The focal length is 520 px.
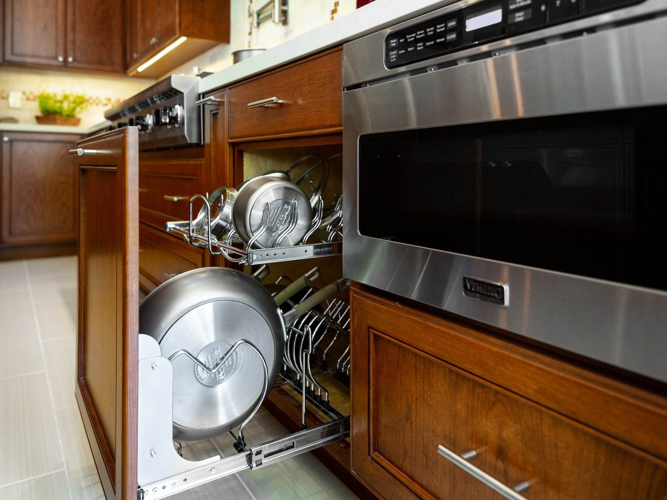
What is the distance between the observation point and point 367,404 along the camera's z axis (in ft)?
2.99

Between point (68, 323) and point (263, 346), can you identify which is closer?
point (263, 346)

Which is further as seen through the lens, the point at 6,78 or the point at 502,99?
the point at 6,78

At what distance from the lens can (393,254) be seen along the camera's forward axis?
849 millimetres

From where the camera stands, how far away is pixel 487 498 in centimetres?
69

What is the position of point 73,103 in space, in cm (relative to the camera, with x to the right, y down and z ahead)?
(-210, -119, 415)

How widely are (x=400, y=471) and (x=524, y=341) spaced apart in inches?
13.6

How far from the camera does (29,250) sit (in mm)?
3823

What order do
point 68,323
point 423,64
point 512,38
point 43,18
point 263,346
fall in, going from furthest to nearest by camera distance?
1. point 43,18
2. point 68,323
3. point 263,346
4. point 423,64
5. point 512,38

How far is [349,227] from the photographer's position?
955 mm

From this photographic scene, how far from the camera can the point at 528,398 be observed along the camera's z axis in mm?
623

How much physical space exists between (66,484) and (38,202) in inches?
127

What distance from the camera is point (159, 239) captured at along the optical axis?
2204 mm

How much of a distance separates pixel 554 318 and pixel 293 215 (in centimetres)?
62

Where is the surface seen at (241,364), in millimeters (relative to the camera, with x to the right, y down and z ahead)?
(-175, 217, 982)

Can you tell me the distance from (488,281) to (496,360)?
0.33 ft

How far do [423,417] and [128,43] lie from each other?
4.19 metres

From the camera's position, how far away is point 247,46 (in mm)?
2797

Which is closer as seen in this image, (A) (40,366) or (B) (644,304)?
(B) (644,304)

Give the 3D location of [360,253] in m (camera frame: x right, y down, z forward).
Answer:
(0.05, 0.01, 0.93)

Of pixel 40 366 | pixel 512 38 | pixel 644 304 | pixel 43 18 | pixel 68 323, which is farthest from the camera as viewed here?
pixel 43 18

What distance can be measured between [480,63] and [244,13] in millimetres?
2465

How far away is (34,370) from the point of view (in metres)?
1.70
